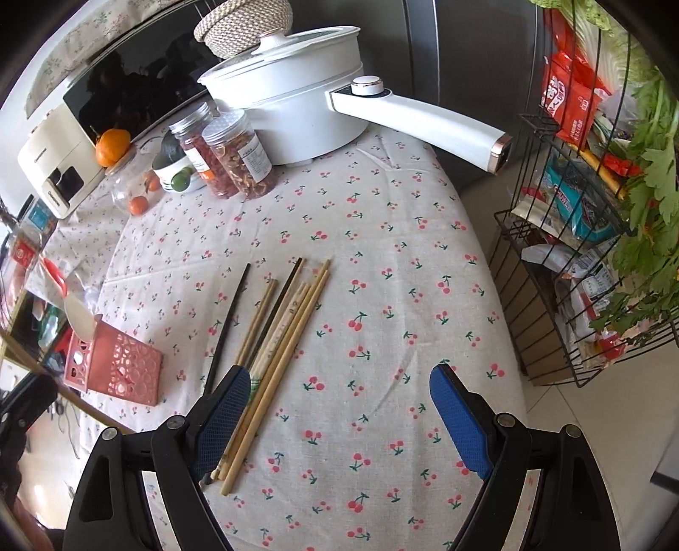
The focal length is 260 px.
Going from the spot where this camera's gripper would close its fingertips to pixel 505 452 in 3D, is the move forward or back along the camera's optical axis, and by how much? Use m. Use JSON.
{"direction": "back", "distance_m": 0.074}

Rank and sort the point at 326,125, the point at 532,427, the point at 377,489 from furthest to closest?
the point at 532,427 > the point at 326,125 > the point at 377,489

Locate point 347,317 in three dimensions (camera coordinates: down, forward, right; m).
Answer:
(0.016, 0.229, 0.005)

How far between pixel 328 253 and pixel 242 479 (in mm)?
233

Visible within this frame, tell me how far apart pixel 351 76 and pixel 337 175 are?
0.463 ft

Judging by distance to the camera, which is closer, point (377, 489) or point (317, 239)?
point (377, 489)

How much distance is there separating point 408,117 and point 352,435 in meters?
0.281

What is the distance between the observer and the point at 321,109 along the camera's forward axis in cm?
25.5

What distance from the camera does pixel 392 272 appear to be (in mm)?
239

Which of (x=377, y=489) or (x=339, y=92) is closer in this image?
(x=377, y=489)

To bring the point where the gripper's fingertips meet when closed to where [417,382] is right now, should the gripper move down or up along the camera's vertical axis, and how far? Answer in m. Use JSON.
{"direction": "down", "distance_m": 0.028}

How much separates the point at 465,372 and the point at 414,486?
0.319ft

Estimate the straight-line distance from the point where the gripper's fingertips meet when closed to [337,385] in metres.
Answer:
0.081

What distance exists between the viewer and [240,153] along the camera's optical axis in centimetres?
25.7

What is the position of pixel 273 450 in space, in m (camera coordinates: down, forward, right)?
(0.126, 0.186, -0.056)

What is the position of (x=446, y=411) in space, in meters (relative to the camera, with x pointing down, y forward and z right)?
(0.047, 0.094, 0.043)

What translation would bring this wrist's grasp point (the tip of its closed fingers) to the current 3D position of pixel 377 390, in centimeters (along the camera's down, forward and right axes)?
(3.5, 6.6, 2.7)

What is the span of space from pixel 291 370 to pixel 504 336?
7.34 inches

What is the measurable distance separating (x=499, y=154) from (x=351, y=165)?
0.676 feet

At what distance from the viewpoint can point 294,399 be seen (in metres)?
0.204

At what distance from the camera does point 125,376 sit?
186mm

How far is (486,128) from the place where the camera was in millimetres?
162

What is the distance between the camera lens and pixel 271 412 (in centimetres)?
20.2

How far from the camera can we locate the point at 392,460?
16.6 cm

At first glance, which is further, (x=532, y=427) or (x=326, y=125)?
(x=532, y=427)

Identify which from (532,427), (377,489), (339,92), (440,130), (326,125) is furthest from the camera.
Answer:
(532,427)

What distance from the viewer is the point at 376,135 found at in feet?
1.114
